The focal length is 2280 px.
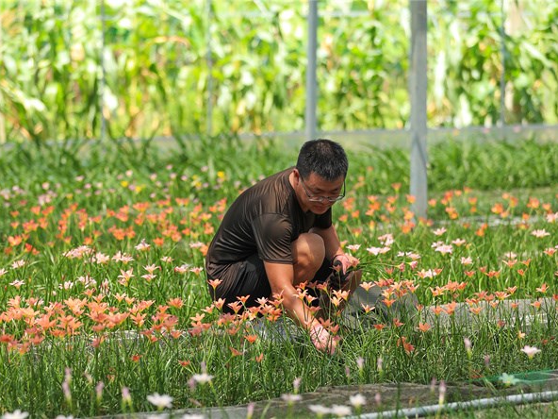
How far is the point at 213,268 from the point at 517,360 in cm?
174

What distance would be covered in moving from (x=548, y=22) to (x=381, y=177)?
602cm

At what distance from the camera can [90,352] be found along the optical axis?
7.95 meters

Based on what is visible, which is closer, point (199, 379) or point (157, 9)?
point (199, 379)

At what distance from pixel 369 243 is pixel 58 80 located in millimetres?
10106

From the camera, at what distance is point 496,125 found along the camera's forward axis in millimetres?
23343

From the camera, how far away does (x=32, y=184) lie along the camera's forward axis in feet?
56.1

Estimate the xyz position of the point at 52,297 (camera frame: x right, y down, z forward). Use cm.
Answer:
(-97, 38, 973)

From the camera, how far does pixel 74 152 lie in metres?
18.9

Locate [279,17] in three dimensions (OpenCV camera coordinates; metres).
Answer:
(0.00, -1.92, 22.81)

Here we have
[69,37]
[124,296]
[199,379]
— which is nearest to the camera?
[199,379]

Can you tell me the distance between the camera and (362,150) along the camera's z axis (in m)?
21.3

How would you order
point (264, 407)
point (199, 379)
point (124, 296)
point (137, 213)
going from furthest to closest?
point (137, 213) > point (124, 296) > point (264, 407) > point (199, 379)

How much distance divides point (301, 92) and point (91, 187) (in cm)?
572

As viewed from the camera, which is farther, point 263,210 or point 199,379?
point 263,210

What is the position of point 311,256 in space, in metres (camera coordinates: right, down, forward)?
(0.13, 0.18, 8.85)

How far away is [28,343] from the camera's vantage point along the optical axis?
689 cm

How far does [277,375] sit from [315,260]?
1311 mm

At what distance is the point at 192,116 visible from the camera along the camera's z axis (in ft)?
72.7

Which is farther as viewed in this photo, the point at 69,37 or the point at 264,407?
the point at 69,37

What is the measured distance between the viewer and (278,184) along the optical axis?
8.88 metres

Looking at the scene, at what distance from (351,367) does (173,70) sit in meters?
14.8

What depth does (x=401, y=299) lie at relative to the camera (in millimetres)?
8625
